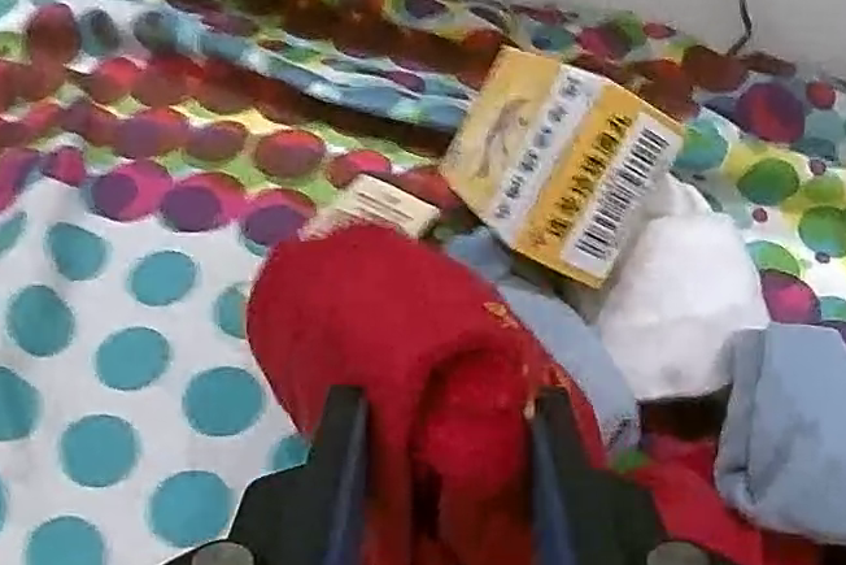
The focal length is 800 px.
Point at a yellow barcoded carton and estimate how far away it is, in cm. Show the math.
Pixel: (559, 153)
Edges: (511, 248), (601, 77)
Span in the image = sqrt((601 - 511)^2 + (248 - 77)^2) = 193 px
True span ≈ 5.0 cm
Depth = focal length * true span / span in the image = 800 * 5.0 / 193 = 20.7 cm
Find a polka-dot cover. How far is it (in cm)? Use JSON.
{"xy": [33, 405], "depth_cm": 21.4}
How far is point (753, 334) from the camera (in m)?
0.20
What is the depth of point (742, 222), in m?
0.29
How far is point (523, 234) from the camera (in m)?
0.20
